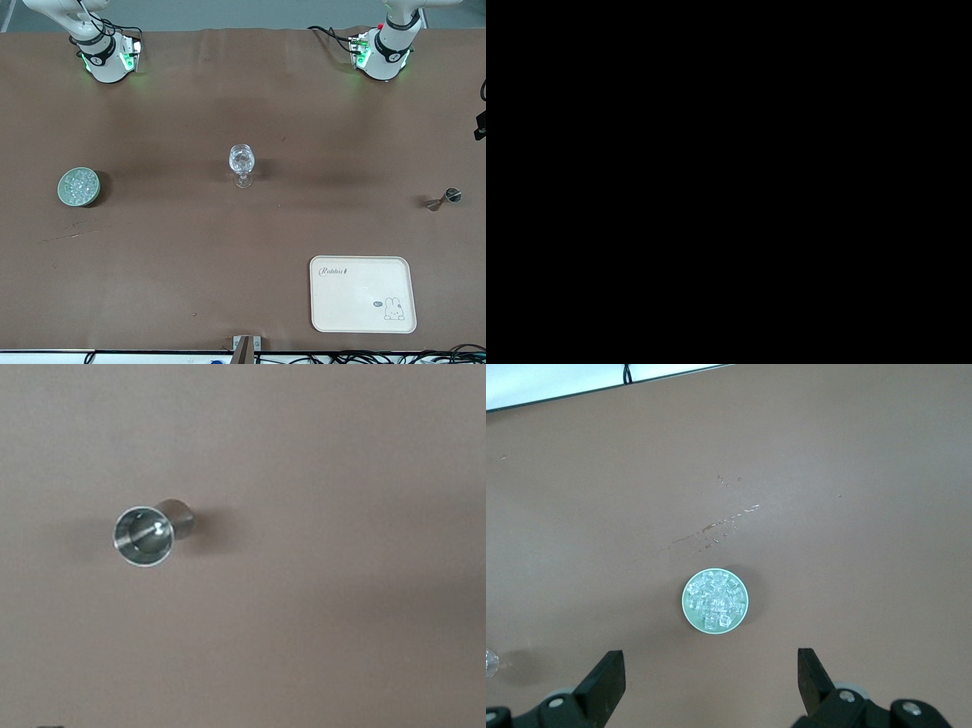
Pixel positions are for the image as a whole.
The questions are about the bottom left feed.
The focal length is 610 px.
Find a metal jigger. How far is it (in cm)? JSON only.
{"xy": [149, 532], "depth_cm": 49.5}
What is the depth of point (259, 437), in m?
0.582
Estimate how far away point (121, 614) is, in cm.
60.6
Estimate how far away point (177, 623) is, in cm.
60.7
